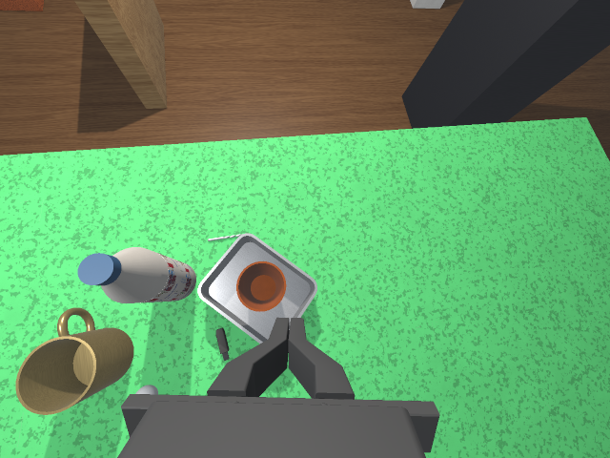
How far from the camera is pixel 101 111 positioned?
49.40 inches

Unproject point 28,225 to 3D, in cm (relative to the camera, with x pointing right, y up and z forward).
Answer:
(-47.1, 0.6, 41.5)

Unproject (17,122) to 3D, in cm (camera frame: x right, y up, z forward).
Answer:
(-139.4, 51.5, 118.2)

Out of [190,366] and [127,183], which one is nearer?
[190,366]

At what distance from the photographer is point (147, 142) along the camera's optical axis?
4.079 ft

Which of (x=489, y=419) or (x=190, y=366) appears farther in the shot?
(x=489, y=419)

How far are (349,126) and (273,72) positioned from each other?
0.563 metres

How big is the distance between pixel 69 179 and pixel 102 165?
0.059 metres

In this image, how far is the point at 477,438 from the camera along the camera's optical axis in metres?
0.421

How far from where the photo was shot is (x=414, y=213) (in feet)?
1.707

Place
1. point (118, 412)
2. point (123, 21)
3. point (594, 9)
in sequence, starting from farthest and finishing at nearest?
point (123, 21)
point (594, 9)
point (118, 412)

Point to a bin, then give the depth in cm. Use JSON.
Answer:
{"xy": [227, 297], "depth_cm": 42.4}

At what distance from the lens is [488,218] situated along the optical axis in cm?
54.2

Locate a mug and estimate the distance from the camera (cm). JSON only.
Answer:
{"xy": [72, 365], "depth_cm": 36.8}

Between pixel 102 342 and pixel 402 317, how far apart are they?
0.477 metres

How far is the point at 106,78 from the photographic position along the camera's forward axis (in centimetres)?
130.7

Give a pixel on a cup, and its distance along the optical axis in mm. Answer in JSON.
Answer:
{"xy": [261, 286], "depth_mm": 433}

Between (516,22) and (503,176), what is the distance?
2.379ft

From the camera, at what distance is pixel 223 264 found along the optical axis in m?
0.415

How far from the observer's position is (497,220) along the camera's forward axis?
1.782ft

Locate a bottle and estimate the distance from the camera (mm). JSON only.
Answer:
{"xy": [138, 276], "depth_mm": 265}

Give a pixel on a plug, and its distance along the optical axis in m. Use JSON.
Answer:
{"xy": [222, 343], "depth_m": 0.397}
